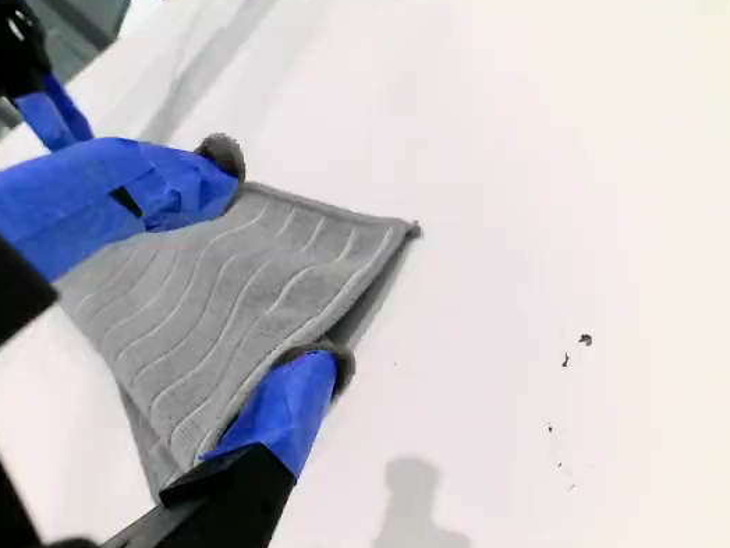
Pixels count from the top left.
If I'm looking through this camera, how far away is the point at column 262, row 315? Estimated at 0.282 m.
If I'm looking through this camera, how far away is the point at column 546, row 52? Estimated at 0.278 m.
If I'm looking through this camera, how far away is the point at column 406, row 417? Estimated at 0.215 m.
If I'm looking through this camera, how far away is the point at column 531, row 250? Estimated at 0.223 m.
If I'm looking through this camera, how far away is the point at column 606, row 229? Estimated at 0.210 m.
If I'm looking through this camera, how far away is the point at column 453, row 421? Estimated at 0.203 m.
